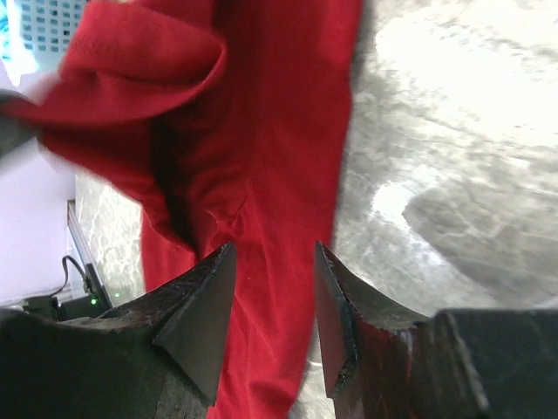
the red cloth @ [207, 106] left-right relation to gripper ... left
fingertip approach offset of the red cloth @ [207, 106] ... 148 millimetres
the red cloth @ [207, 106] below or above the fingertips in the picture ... above
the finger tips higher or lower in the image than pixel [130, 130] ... lower
